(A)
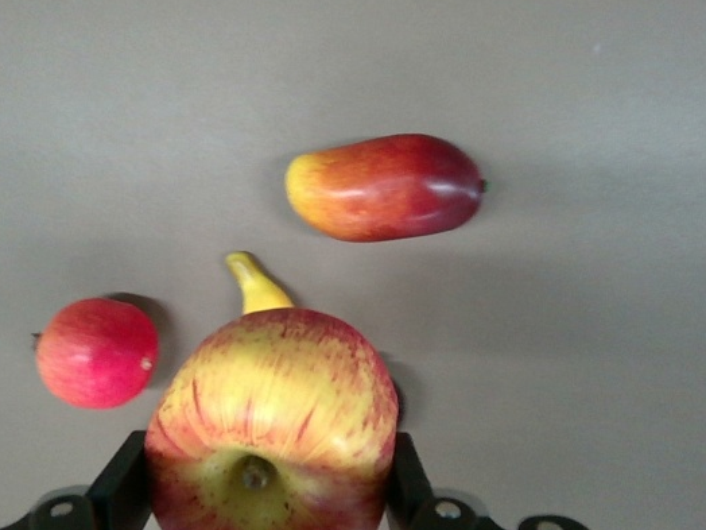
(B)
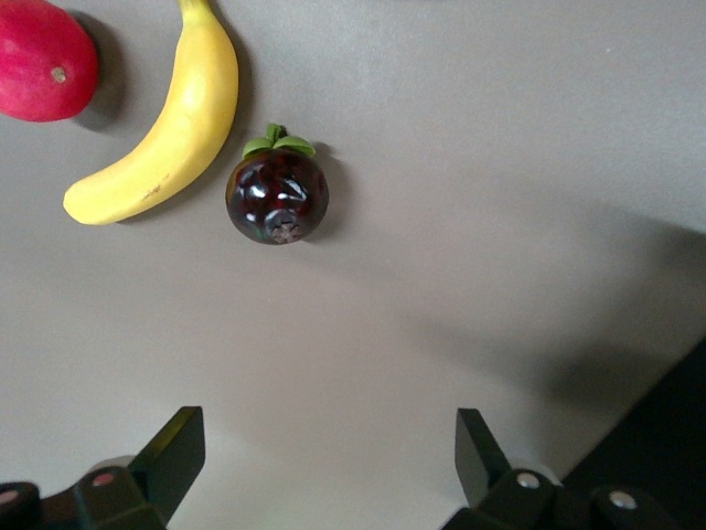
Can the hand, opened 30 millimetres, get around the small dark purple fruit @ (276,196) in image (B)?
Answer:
no
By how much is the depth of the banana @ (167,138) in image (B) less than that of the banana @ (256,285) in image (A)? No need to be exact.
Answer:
102 millimetres
